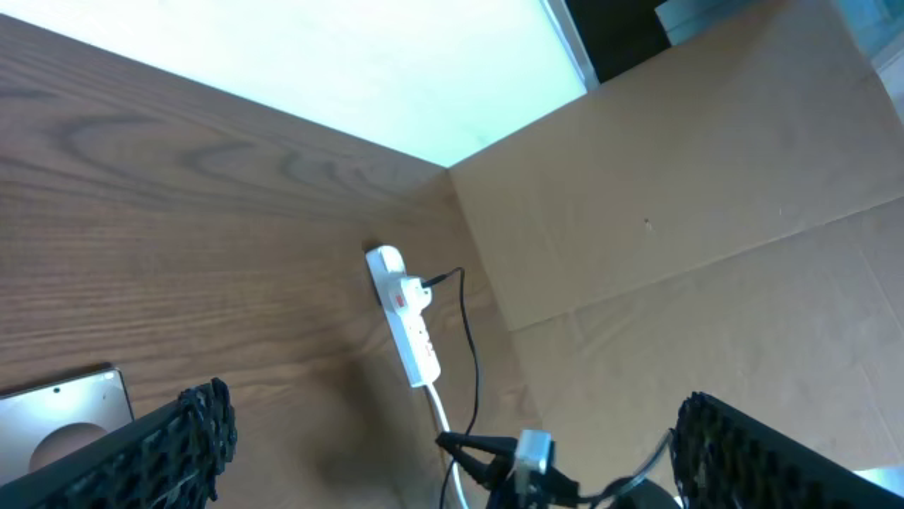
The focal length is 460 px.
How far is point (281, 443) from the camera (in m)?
0.43
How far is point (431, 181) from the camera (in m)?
0.99
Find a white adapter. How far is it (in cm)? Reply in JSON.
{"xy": [406, 297], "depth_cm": 62.9}
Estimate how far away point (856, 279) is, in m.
0.75
